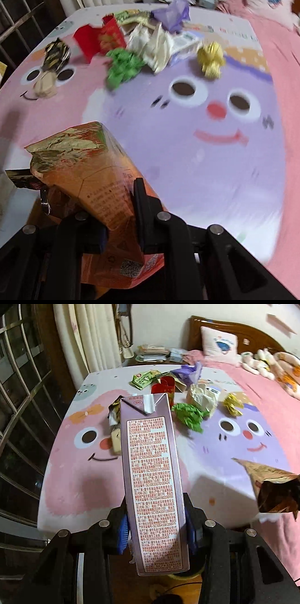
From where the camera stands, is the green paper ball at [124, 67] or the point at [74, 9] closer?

The green paper ball at [124, 67] is closer.

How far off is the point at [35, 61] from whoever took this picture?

Around 35.7 cm.

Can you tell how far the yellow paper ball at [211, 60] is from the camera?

26.5 cm or so.

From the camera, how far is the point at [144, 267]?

Somewhere near 10.1 cm.

